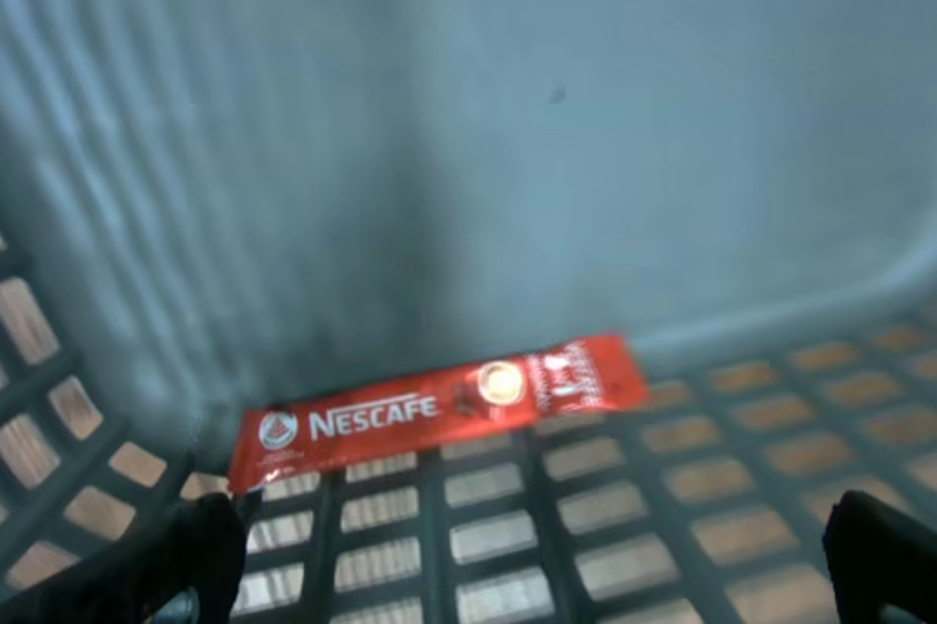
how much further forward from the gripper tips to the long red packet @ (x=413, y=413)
110 millimeters
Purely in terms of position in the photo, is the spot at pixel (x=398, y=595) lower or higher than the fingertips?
Lower
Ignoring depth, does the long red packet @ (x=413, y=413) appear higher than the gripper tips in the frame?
Yes
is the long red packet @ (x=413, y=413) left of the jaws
Yes
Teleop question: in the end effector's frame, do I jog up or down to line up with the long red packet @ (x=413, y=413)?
Down
